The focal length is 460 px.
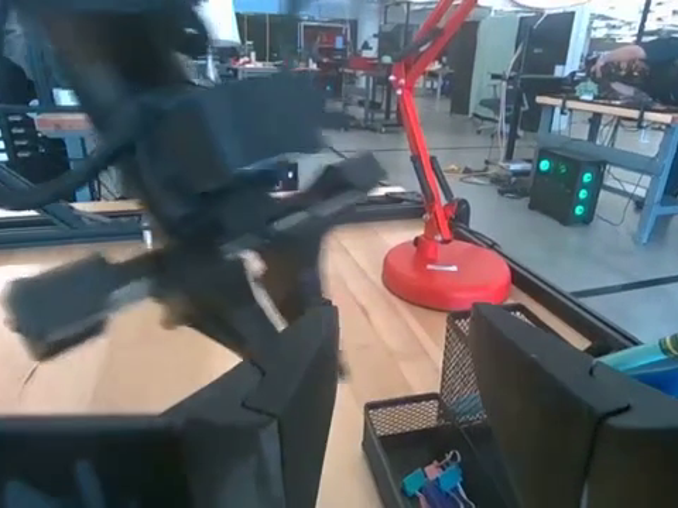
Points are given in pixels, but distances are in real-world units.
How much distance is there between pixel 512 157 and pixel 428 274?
422.2cm

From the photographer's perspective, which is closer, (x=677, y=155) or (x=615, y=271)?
(x=615, y=271)

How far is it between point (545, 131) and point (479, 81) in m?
1.309

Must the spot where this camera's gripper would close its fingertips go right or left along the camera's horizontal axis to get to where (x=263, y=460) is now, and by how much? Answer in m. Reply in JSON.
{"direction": "left", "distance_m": 0.027}

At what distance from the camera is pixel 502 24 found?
4.387 m

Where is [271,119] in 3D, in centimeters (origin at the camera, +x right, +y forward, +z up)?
(-2.5, 17.7, 5.1)

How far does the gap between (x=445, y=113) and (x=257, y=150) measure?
16.954 ft

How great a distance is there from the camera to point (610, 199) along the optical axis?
3412mm

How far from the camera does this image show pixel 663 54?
111.24 inches

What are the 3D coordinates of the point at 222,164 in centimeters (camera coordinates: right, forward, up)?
(-4.2, 17.1, 3.3)

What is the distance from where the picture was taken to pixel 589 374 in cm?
6.7

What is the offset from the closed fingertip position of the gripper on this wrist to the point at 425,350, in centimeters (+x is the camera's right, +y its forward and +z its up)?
(6.3, 31.1, -7.0)

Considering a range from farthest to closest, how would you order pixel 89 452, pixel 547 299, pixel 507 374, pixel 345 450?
pixel 547 299 > pixel 345 450 > pixel 507 374 > pixel 89 452

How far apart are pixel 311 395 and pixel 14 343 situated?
443mm

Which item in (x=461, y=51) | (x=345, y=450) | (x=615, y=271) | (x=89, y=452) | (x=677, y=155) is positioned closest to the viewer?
(x=89, y=452)

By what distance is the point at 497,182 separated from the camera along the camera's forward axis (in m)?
4.009

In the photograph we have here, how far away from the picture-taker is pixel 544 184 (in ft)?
11.187

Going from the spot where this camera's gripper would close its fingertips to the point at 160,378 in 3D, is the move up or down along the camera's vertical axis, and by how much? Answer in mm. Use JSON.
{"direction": "down", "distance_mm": 82}

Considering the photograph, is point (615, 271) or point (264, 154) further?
point (615, 271)

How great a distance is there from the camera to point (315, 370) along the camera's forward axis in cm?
7.9

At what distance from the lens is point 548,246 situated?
2.832m

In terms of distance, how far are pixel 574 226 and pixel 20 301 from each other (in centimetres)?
350.6

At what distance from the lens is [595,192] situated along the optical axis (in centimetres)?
315.4

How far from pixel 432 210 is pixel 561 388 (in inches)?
17.97

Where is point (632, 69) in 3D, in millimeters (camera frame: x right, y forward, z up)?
(2005, 3001, 1261)

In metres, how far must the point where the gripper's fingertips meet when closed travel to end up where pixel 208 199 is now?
0.120

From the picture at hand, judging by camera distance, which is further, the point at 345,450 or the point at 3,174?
the point at 3,174
